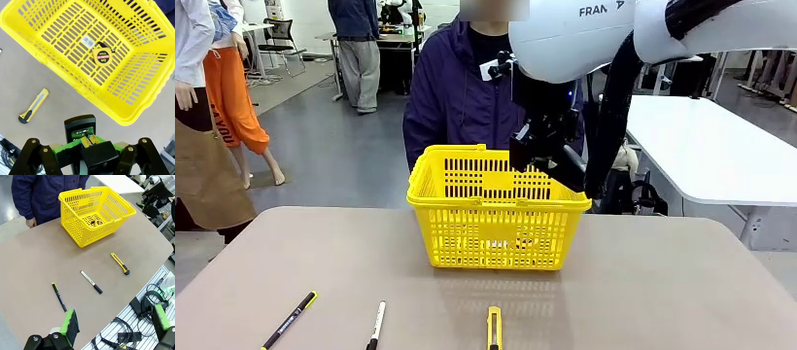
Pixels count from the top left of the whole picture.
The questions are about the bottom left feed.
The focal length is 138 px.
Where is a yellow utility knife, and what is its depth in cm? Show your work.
Location: (120, 263)
Edges: (112, 252), (128, 274)
Size in the image = sqrt((128 - 112)^2 + (274 - 252)^2) = 27 px
Real size ≈ 14.5 cm
Distance = focal length * real size / size in the image = 138 * 14.5 / 27 = 74.1 cm
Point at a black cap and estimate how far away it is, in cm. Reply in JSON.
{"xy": [98, 289], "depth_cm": 60.6}
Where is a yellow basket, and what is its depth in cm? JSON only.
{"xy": [78, 236], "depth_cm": 62.0}
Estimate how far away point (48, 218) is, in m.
0.800
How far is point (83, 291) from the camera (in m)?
0.583
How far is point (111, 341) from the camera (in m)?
0.660
